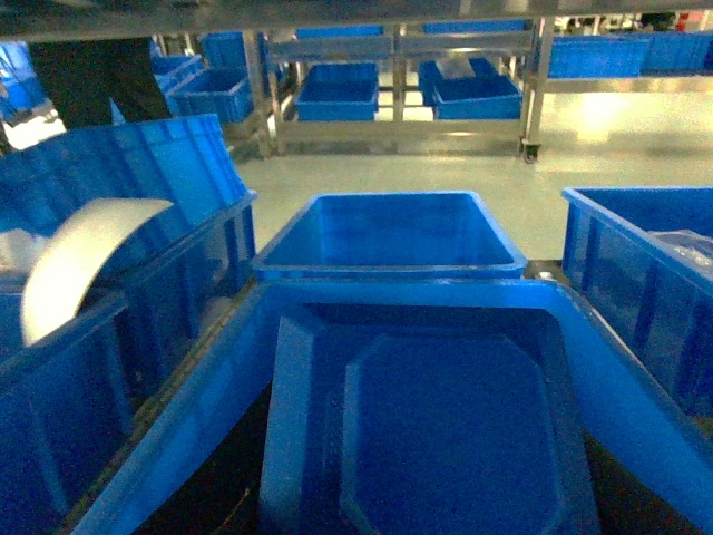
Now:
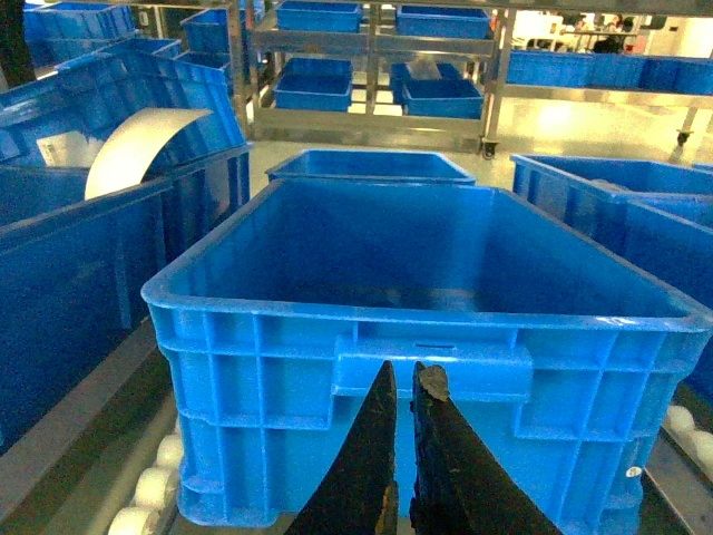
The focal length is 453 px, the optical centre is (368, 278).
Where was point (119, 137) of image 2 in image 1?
[54, 250]
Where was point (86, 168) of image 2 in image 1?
[29, 278]
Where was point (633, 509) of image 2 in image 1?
out of view
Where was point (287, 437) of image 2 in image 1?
out of view
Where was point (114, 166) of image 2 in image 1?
[48, 288]
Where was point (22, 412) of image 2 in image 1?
out of view
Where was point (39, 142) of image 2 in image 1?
out of view
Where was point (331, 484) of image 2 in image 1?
on the gripper
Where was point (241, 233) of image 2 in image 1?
[167, 460]
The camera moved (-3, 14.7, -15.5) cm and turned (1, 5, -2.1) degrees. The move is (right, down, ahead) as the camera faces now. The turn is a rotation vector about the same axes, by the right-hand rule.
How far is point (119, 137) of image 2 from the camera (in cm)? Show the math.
Match in image 1: (54, 250)
Lens distortion: small
Corrected for the turn = (54, 250) rotated by (-1, -5, 2.1) degrees = (-7, 243)
Shift in x = -7 - 119 = -126 px
Pixels from centre = -7 - 368 = -375 px
Depth = (focal length × move right - pixels from centre × move ahead) / shift = (453 × (-3) - (-375) × (-15.5)) / (-126) = (-1359 - 5812.5) / (-126) = -7171.5 / (-126) = 56.9 cm
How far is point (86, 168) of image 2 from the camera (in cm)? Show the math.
Match in image 1: (29, 278)
Lens distortion: small
Corrected for the turn = (29, 278) rotated by (-1, -5, 2.1) degrees = (-37, 272)
Shift in x = -37 - 86 = -123 px
Pixels from centre = -37 - 368 = -405 px
Depth = (focal length × move right - pixels from centre × move ahead) / shift = (453 × (-3) - (-405) × (-15.5)) / (-123) = (-1359 - 6277.5) / (-123) = -7636.5 / (-123) = 62.1 cm
